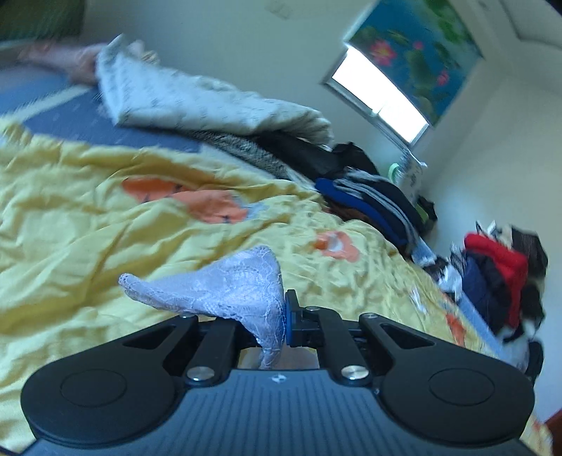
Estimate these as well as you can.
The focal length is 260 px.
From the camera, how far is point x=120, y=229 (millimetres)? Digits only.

210

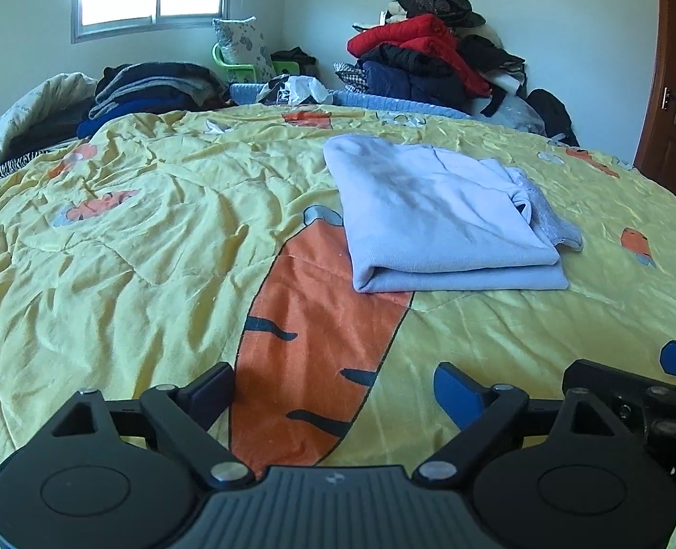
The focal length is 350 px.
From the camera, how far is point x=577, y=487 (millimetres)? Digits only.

46

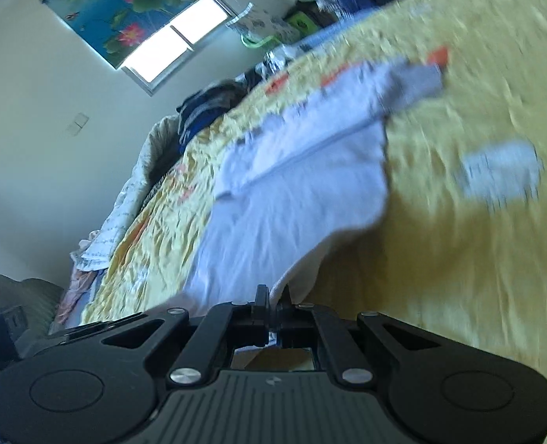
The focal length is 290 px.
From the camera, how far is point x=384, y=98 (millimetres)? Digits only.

306

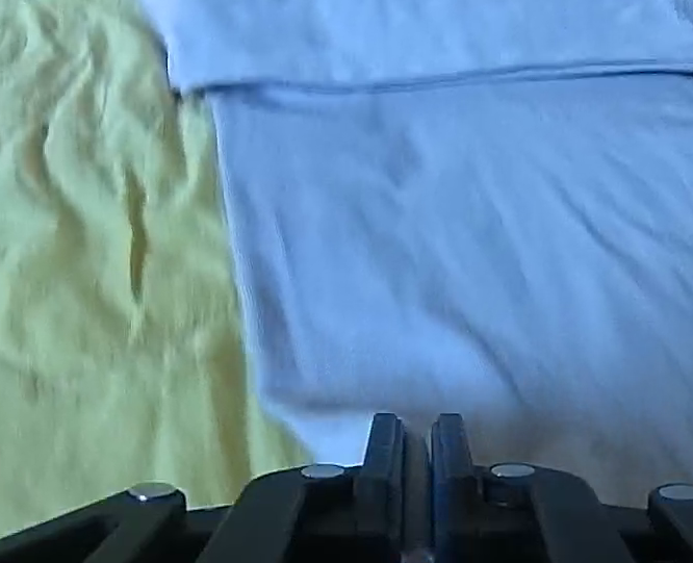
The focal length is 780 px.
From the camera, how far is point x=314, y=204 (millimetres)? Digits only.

300

